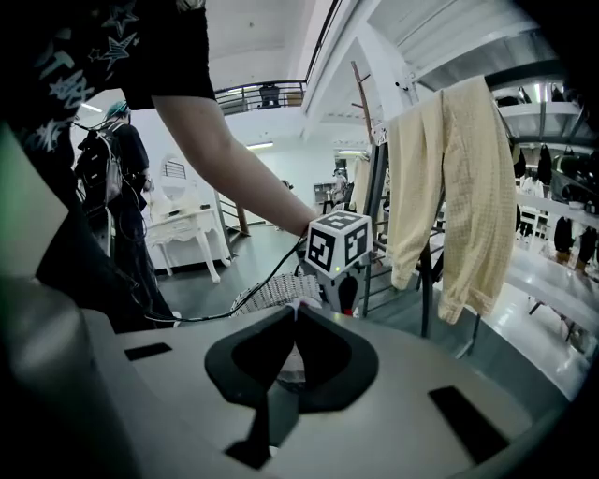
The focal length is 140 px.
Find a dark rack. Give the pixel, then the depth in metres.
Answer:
(426, 280), 0.253 metres

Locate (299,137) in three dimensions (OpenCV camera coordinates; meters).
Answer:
(0.000, -3.052, 3.873)

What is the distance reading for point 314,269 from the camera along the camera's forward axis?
23.0 cm

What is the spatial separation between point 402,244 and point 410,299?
2.850 feet

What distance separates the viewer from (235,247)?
2480mm

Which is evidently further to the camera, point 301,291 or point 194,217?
point 194,217

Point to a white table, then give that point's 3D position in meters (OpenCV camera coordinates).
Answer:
[188,234], at (-1.120, -0.020, 1.210)

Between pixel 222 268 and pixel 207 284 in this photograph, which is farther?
pixel 222 268

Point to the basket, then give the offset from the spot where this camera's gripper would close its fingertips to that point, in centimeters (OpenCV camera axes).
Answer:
(271, 292), offset (-12.4, 21.0, 52.3)

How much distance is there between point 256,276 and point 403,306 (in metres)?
1.35

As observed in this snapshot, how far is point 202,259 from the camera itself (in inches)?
67.84

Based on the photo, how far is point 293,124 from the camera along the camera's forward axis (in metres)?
3.05

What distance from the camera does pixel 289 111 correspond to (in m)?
2.63

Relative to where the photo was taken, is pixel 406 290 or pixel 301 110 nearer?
pixel 406 290

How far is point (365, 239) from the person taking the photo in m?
0.20

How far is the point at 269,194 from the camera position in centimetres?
21.3

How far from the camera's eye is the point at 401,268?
9.87 inches

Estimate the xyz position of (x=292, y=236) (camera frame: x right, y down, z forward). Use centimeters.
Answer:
(-14.5, -0.2, 272.9)

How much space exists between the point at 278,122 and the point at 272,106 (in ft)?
1.42

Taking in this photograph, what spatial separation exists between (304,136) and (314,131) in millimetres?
328
